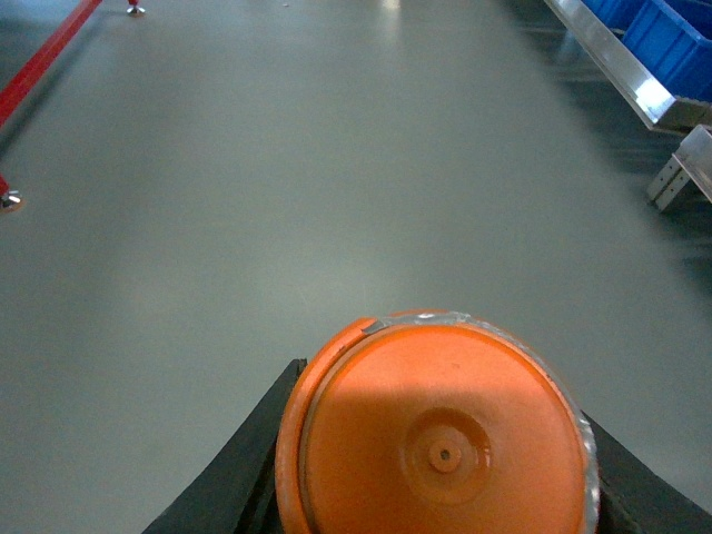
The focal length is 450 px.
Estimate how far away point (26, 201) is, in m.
1.36
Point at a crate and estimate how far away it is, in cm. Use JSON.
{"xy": [669, 36], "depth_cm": 140.9}
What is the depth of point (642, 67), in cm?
146.5
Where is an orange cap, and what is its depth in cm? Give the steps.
Pixel: (426, 423)
Edges: (283, 423), (586, 423)
Apparent span = 586 - 283 = 303 px
Actual span ≈ 4.5 cm
Depth = focal length * actual span / apparent span = 450 * 4.5 / 303 = 6.7 cm
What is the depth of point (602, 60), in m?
1.64
